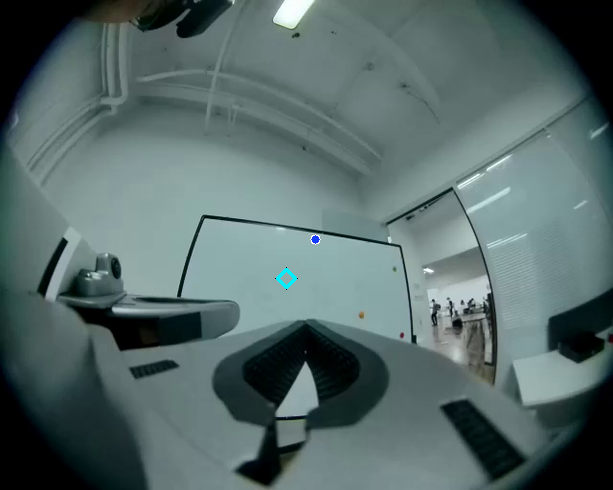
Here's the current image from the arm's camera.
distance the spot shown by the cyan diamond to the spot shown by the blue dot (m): 0.25
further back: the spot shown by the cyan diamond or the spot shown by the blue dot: spot shown by the blue dot
